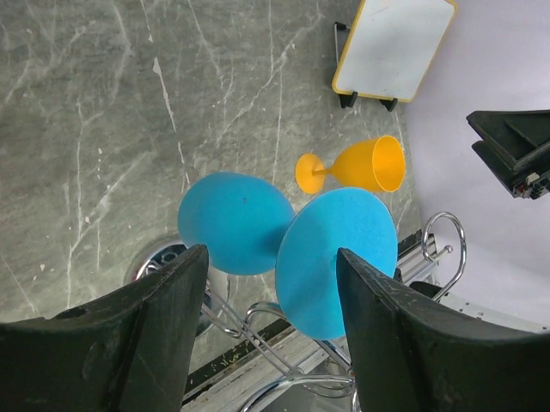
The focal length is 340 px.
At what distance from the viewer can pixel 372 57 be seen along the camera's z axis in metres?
0.62

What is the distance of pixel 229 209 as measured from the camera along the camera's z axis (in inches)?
8.77

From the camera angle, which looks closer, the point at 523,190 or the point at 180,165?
the point at 523,190

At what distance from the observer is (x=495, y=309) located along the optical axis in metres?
0.83

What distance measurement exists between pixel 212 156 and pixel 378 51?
0.38 metres

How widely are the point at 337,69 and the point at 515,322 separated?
71.3 centimetres

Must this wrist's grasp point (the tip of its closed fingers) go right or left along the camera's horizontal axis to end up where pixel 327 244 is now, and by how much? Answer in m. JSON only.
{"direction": "right", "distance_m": 0.024}

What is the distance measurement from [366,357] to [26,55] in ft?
1.44

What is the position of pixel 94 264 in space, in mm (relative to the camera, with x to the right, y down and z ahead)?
(-213, 67, 395)

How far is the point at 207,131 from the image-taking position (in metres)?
0.49

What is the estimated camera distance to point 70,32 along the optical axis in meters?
0.38

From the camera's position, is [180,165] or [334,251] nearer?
[334,251]

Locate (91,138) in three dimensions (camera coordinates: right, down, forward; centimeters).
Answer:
(-21.5, -8.2, 39.3)

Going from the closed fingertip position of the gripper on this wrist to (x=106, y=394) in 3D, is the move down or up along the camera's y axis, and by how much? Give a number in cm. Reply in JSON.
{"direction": "down", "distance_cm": 1.8}

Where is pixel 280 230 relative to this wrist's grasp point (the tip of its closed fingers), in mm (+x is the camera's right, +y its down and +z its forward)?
(3, -4, 68)

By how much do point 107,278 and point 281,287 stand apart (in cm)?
33.1

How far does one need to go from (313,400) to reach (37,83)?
2.124 ft

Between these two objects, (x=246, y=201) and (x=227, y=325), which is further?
(x=227, y=325)

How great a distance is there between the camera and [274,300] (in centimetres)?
56.5

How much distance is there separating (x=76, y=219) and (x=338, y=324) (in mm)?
342

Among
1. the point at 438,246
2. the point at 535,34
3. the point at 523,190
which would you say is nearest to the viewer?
the point at 523,190

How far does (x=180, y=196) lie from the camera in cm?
46.2

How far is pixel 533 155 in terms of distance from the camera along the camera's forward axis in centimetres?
31.5

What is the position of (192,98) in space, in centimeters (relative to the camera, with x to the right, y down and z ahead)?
(-11.5, -15.5, 47.3)

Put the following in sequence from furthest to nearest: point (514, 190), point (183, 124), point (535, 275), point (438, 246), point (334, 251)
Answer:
point (438, 246) > point (535, 275) > point (183, 124) > point (514, 190) > point (334, 251)

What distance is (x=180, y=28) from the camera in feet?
1.51

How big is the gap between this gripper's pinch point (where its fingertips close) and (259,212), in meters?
0.07
